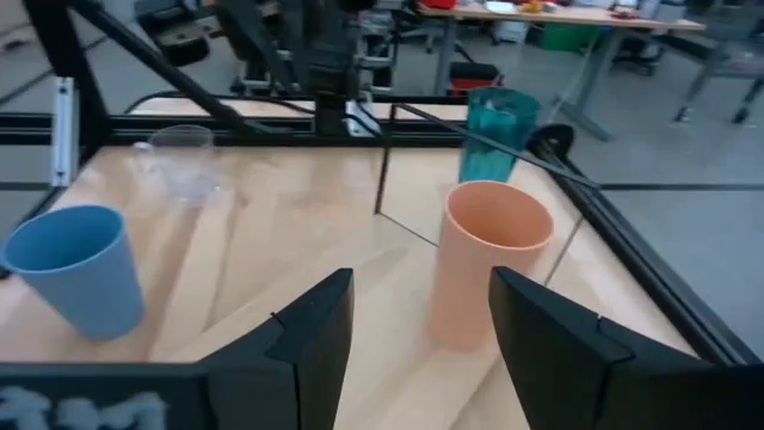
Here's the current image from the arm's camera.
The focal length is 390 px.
[request] In gripper-forward terms, how far away is the orange cup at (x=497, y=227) from the tips? Use mm.
[reply] 188 mm
[request] The orange cup sits on which side of the fingers, left or right?
[reply] right
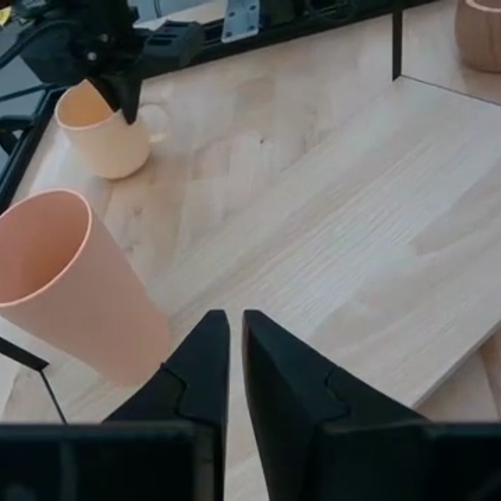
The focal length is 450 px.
[request] In gripper-forward terms, how far away is the tan mug at (x=112, y=144) from the tips? Use mm.
[reply] 390 mm
[request] The tan mug at (x=112, y=144) sits on which side of the fingers, left or right?
[reply] left
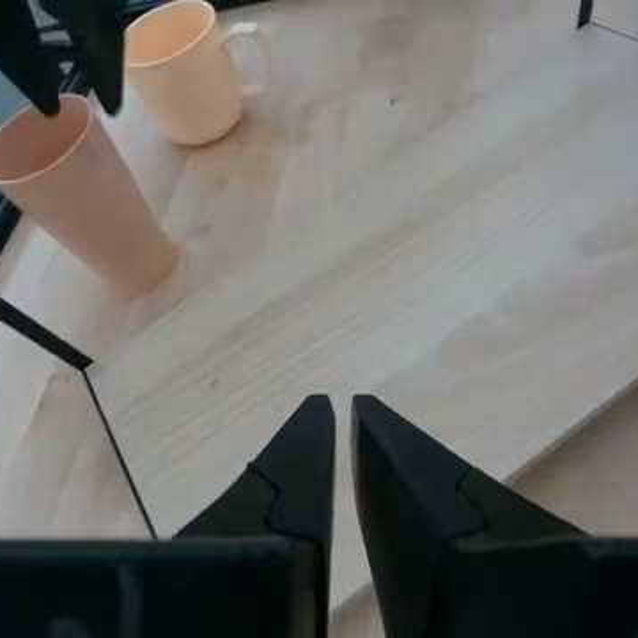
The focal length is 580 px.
[request] In gripper-forward terms, how far away is the tan mug at (x=185, y=78) from the tips? Use mm.
[reply] 385 mm
[request] The tan mug at (x=185, y=78) sits on which side of the fingers, left or right?
[reply] left
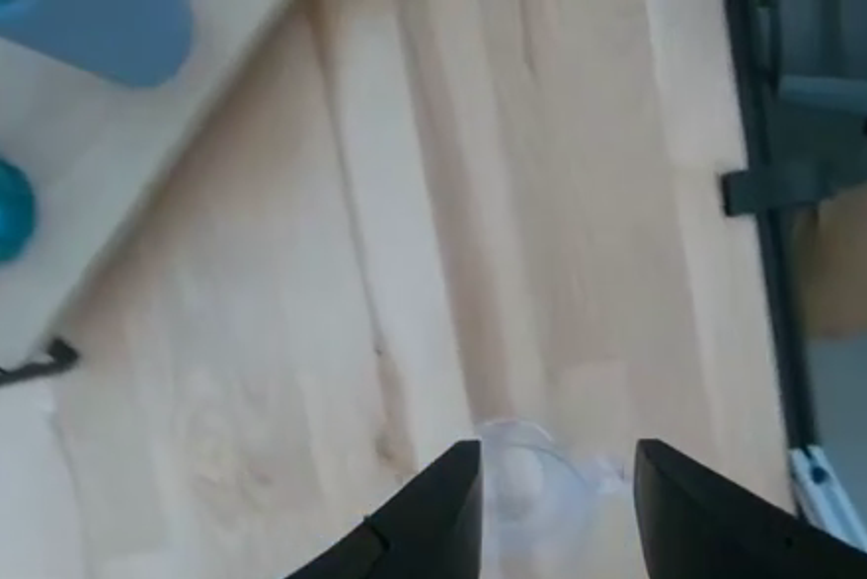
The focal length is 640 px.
[request] In gripper-forward terms, how far away is the blue cup at (x=123, y=38) from the tips? Use mm.
[reply] 184 mm
[request] The blue cup at (x=123, y=38) sits on which side of the fingers, left or right?
[reply] left
